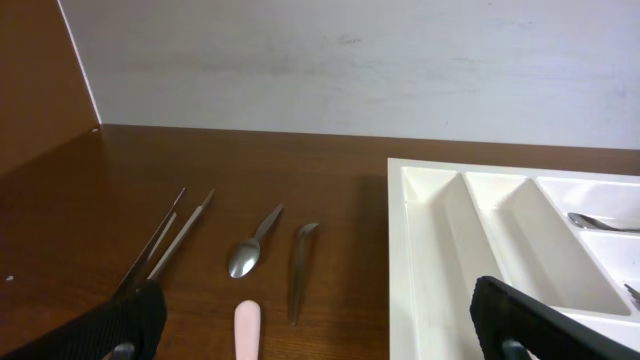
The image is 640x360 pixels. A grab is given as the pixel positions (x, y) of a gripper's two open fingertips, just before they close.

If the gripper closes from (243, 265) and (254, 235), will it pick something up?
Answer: No

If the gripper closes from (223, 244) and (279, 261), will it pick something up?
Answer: Yes

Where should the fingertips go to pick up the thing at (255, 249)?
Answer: [[228, 249], [269, 259]]

